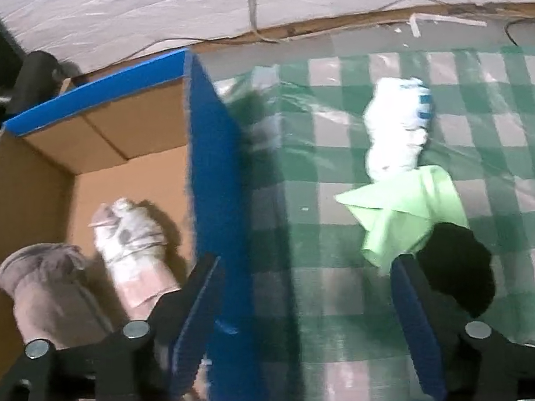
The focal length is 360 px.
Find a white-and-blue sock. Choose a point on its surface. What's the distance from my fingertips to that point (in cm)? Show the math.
Where the fingertips would meet: pixel (304, 259), depth ≈ 13.1 cm
White-and-blue sock: pixel (398, 130), depth ≈ 26.8 cm
Forward = object depth − fingertip depth = 26.8 − 13.1 = 13.7 cm
Right of the fingertips ≈ 7.2 cm
Down from the fingertips ≈ -6.3 cm
Total distance = √(forward² + right² + down²) = √(13.7² + 7.2² + (-6.3)²) = 16.7 cm
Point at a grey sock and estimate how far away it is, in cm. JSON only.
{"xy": [57, 299], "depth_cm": 20.5}
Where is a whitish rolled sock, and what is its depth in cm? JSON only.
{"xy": [130, 241], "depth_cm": 24.9}
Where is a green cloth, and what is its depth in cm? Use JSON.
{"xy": [401, 212], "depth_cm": 23.8}
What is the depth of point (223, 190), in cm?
23.9
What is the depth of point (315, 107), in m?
0.32
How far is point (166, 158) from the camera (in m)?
0.33
